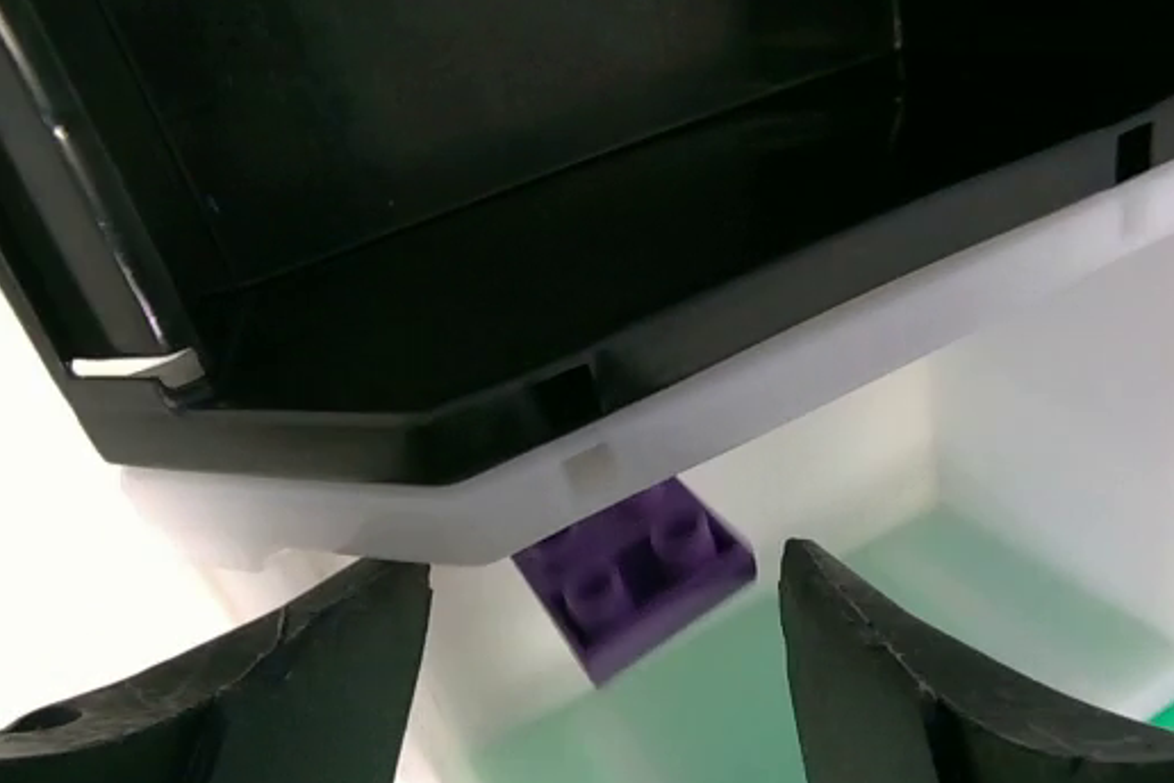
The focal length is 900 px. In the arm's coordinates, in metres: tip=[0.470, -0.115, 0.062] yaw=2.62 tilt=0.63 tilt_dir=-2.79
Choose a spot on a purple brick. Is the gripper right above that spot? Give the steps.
Purple brick: at (642, 567)
Where the gripper would land: (593, 549)
Offset right in the picture ≈ 0.008 m
Offset up in the picture ≈ -0.004 m
Picture right, in the arm's axes = (cos(yaw), sin(yaw)) = (cos(2.62), sin(2.62)) = (-0.867, 0.498)
Picture up, in the arm's axes = (-sin(yaw), cos(yaw)) = (-0.498, -0.867)
Move = offset right × picture right + offset up × picture up = 0.008 × (-0.867, 0.498) + (-0.004) × (-0.498, -0.867) = (-0.005, 0.007) m
Goal = tip + move = (0.470, -0.115) + (-0.005, 0.007) = (0.465, -0.108) m
Length of the move = √((-0.005)² + 0.007²) = 0.009 m
Lined up (within 0.02 m)? 0.009 < 0.02, so yes
